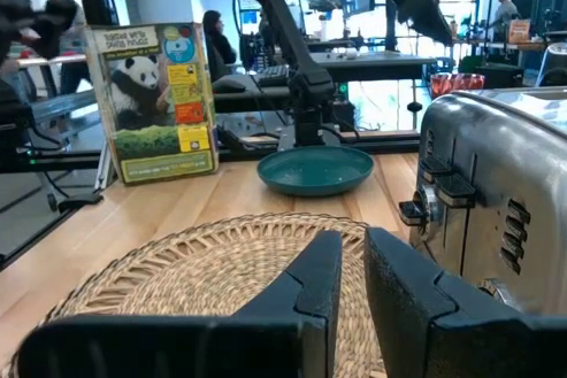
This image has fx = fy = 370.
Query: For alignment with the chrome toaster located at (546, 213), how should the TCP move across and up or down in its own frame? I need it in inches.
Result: right: 4.0 in; down: 1.0 in
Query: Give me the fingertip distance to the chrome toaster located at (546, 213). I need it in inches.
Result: 4.9 in
